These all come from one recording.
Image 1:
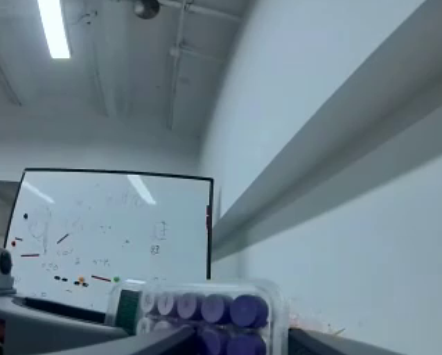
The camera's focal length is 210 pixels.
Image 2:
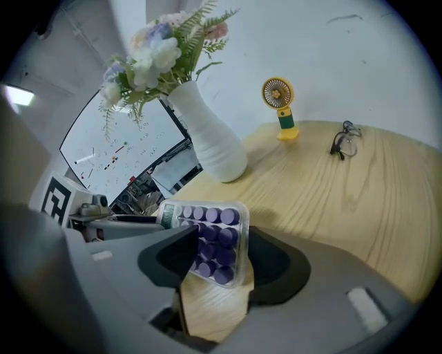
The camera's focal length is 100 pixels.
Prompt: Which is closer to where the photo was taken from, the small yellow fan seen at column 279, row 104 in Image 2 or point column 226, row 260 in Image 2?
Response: point column 226, row 260 in Image 2

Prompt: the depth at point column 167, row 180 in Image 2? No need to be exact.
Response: 0.9m

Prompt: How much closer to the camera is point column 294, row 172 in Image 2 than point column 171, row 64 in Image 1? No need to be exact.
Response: 2.0m

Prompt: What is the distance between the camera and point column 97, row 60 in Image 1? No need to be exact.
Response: 1.9m

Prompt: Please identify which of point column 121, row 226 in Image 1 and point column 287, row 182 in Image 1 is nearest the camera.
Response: point column 287, row 182 in Image 1

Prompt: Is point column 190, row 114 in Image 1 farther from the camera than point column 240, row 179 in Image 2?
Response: yes

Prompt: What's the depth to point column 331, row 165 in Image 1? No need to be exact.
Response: 0.6m

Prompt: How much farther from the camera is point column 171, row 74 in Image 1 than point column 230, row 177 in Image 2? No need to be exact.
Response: 2.0m

